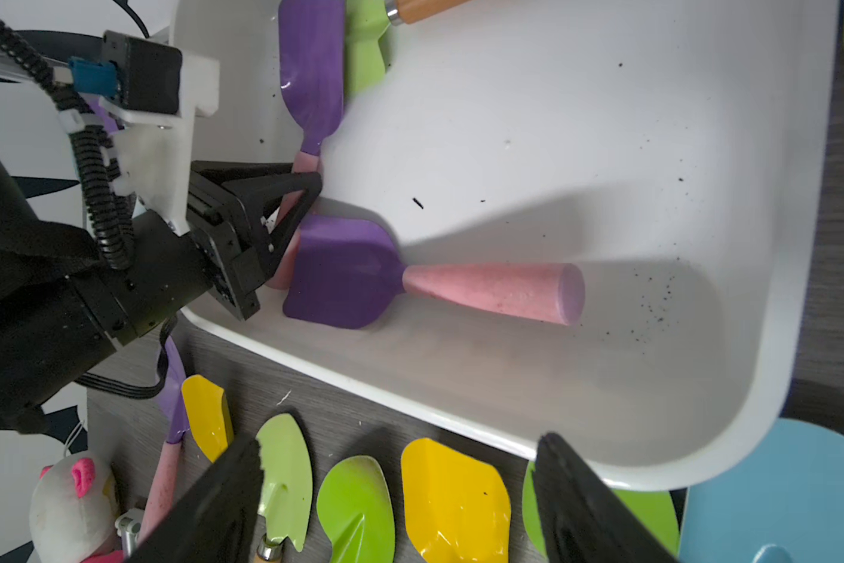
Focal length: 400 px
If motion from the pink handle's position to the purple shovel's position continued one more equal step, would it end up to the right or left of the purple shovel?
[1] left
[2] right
[1] left

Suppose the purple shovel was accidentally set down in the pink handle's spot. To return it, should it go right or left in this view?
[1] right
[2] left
[2] left

